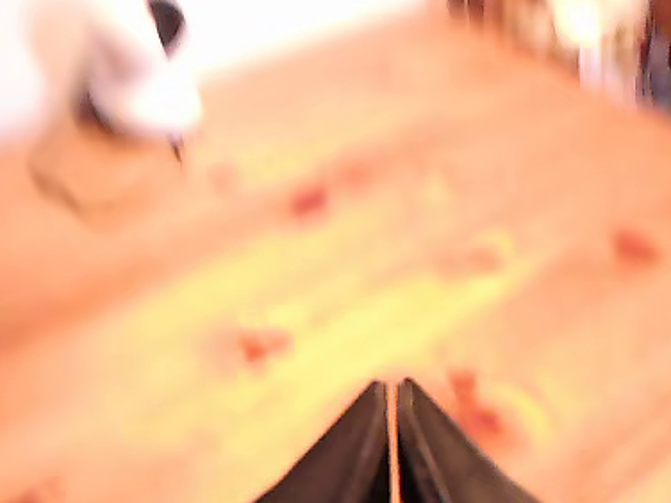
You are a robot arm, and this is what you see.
The camera is separated from the spot at (423, 166) by 26 in.
Out of the spot at (345, 173) and the spot at (223, 313), the one further from the camera is the spot at (345, 173).
In this image, the depth of the spot at (240, 362) is roughly 19 in.
